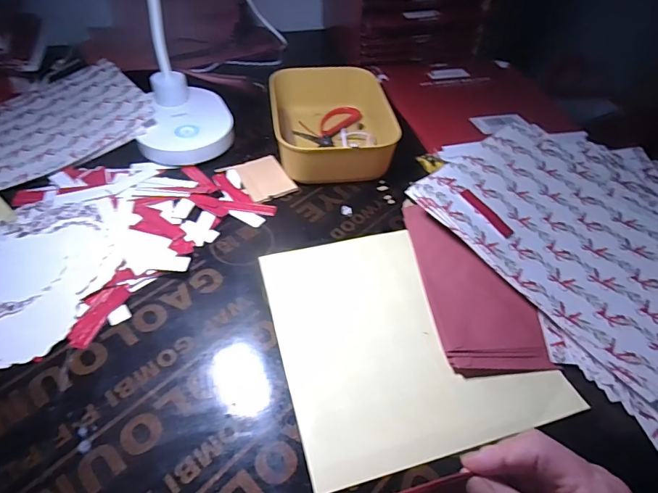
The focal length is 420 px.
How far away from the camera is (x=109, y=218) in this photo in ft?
1.41

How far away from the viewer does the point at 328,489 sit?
10.91 inches

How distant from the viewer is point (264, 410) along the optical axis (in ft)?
1.02

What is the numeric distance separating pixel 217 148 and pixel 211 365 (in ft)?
0.94

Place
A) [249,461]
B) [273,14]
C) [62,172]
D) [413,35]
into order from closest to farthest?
[249,461] → [62,172] → [413,35] → [273,14]

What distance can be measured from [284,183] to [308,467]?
30.6cm

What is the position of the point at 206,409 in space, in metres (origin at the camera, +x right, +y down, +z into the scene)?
(-0.090, 0.120, 0.309)

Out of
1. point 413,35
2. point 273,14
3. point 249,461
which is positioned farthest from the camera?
point 273,14

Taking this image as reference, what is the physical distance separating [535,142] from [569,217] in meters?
0.10

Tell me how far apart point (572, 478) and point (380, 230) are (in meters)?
0.27

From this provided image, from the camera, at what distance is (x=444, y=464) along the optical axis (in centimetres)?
28.8

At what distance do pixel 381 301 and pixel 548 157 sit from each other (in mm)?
243

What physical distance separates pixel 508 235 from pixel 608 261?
87mm

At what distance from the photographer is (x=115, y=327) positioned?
0.35m

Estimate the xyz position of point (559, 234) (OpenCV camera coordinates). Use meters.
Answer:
(0.215, -0.011, 0.391)

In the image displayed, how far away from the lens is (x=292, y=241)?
0.43m

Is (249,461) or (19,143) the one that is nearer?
(249,461)

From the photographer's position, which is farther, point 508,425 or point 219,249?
point 219,249

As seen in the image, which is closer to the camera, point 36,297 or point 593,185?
point 36,297

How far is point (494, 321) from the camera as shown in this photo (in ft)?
1.19

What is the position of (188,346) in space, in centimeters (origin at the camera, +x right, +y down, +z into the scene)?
(-11.5, 8.3, 34.4)

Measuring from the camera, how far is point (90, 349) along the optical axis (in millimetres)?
338

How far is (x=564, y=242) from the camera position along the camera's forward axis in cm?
38.5
